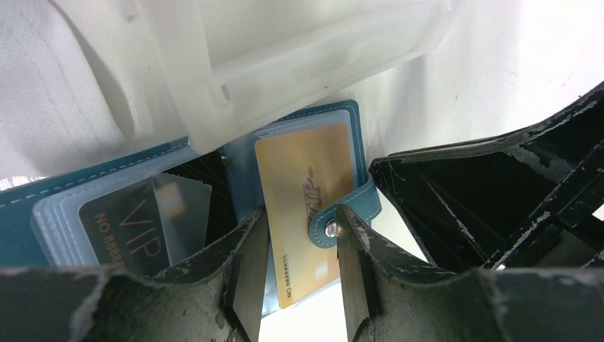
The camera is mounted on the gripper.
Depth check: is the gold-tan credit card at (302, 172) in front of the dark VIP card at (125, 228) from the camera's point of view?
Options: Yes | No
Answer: No
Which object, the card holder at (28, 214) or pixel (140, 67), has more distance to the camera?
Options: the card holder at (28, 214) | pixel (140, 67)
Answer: pixel (140, 67)
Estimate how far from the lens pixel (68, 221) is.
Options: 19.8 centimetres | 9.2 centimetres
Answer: 9.2 centimetres
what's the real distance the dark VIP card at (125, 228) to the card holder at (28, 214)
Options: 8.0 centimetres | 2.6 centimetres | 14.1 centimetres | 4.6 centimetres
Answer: 2.6 centimetres
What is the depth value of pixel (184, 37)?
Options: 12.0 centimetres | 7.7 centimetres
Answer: 12.0 centimetres
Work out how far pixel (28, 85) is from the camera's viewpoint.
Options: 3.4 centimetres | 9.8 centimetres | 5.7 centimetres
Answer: 9.8 centimetres
